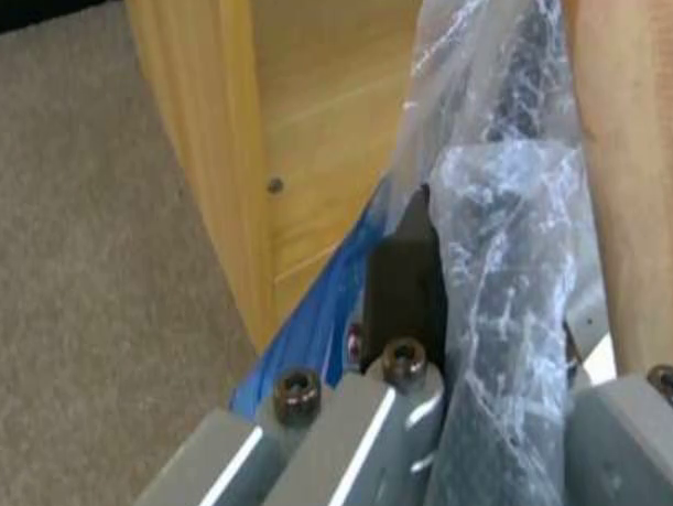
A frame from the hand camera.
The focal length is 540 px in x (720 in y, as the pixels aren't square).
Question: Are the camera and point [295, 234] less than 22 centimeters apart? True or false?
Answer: False

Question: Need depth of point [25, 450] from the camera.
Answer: Approximately 48.3 centimeters

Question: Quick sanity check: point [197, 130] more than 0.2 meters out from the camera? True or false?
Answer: True

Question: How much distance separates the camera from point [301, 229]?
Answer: Approximately 45.1 centimeters

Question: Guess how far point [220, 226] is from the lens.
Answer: Approximately 50.7 centimeters

